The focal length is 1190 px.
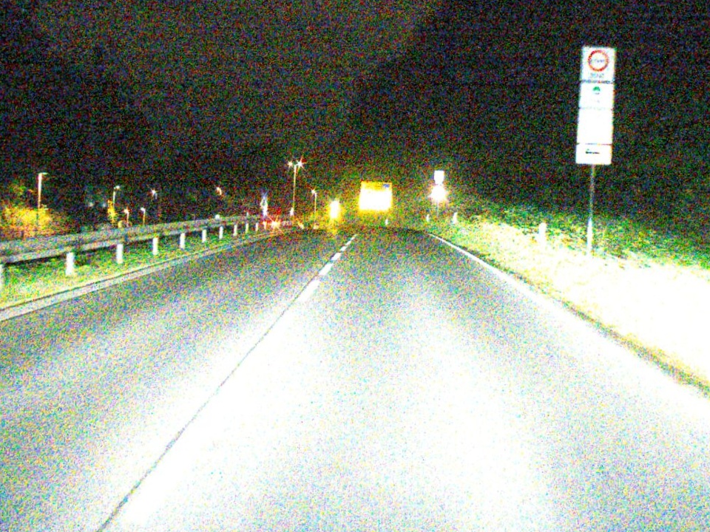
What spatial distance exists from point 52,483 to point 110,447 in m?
0.92

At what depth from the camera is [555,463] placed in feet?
23.0

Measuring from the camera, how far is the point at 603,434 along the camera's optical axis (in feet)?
25.8

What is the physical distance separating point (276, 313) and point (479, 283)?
6507 millimetres

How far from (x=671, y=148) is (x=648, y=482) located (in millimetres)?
11151

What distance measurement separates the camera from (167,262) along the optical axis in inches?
1047

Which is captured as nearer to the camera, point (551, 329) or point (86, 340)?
point (86, 340)

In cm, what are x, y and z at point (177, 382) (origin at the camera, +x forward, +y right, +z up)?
(1000, -145, -91)

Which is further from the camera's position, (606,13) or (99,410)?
(606,13)

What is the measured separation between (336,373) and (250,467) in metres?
3.59

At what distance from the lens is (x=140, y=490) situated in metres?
6.42

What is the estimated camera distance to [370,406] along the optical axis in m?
8.92

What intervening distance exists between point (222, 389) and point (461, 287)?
10932 mm

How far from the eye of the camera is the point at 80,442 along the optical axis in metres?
7.69

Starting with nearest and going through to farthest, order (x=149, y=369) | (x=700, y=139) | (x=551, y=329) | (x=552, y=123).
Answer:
(x=149, y=369)
(x=551, y=329)
(x=700, y=139)
(x=552, y=123)

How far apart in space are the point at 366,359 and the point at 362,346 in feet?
3.33

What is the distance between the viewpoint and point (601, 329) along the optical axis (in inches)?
553

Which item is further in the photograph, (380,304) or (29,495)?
(380,304)

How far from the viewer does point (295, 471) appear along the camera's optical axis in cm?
685

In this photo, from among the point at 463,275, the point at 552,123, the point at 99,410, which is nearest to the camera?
the point at 99,410

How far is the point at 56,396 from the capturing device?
31.4ft

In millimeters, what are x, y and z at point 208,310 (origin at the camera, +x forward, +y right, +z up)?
(16436, -1979, -570)

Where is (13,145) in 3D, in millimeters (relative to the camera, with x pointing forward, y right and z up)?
(53345, -15042, 5111)
